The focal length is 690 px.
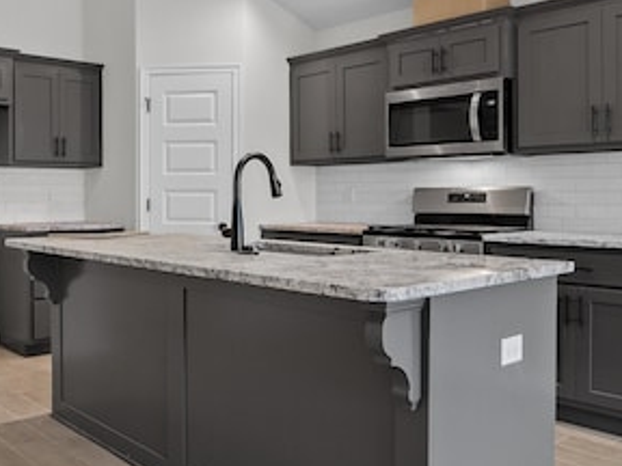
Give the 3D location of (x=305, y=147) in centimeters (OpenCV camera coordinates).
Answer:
(-7, -68, 557)

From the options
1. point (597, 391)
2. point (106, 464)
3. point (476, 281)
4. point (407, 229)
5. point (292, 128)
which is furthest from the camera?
point (292, 128)

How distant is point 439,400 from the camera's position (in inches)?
80.3

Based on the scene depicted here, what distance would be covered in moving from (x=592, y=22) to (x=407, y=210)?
5.88ft

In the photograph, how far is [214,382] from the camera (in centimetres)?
258

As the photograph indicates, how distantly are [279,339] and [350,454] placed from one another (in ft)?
1.33

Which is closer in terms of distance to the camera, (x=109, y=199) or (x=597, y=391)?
(x=597, y=391)

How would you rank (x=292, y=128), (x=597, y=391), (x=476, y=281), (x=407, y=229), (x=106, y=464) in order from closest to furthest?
(x=476, y=281), (x=106, y=464), (x=597, y=391), (x=407, y=229), (x=292, y=128)

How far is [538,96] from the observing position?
14.2ft

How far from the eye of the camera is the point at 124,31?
5092 mm

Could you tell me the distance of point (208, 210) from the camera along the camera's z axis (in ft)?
17.1

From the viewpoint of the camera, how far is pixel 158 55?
511 cm

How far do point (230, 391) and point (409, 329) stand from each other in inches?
33.2

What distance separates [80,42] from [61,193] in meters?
1.30

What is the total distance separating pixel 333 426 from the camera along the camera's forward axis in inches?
87.6

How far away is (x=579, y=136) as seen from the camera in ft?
13.8

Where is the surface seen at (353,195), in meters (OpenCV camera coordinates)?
(0.30, -0.31, 5.68)

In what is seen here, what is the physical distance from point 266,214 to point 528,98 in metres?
2.05

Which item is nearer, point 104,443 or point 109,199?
point 104,443

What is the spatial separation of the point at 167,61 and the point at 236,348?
3.28 metres

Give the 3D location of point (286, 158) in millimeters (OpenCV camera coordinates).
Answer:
(-224, -610, 5668)

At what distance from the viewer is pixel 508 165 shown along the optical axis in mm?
4839
